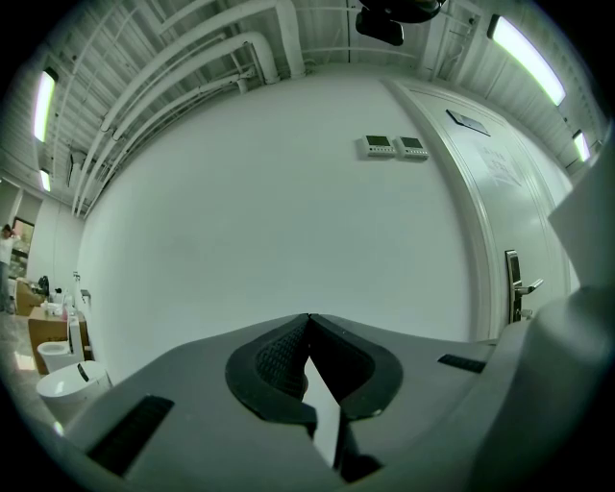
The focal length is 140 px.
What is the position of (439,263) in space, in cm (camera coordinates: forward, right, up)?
(26.8, 30.8, -4.4)

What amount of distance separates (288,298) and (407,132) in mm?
651

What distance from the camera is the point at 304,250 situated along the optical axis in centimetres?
32.1

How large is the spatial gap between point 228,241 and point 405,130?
2.258 ft

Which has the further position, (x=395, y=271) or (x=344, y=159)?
(x=344, y=159)

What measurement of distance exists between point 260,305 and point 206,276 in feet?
0.596

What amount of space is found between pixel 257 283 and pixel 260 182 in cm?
28.1

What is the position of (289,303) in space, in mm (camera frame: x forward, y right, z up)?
(297, -38, -125)

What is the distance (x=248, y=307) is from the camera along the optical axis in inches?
12.11

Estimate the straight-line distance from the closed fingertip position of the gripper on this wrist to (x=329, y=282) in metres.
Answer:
0.191

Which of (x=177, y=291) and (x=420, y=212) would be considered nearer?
(x=420, y=212)

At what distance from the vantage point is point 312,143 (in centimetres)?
40.0

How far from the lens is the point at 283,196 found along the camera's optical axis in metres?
0.363

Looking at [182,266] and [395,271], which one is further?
[182,266]

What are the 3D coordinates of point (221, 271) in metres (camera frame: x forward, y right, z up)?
(0.339, -0.221, -0.068)

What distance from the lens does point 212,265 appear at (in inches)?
13.67

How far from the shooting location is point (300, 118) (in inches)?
17.66

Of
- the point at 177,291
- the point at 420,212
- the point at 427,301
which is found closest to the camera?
the point at 427,301

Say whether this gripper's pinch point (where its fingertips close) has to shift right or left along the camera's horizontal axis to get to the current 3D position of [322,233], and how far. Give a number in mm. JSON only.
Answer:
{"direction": "right", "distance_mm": 26}

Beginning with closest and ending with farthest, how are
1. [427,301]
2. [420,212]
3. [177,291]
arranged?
[427,301] → [420,212] → [177,291]

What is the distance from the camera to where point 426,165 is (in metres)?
0.332

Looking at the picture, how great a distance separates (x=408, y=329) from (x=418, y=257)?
0.160 meters

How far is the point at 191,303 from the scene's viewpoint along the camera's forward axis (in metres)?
0.331

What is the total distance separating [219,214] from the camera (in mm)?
384

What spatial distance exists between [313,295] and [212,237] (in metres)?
0.316

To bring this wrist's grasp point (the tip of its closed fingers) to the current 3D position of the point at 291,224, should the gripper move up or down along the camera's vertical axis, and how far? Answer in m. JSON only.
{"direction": "up", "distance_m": 0.102}

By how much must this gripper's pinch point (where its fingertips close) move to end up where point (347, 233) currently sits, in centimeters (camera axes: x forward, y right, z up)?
(20.5, 8.1, 7.8)
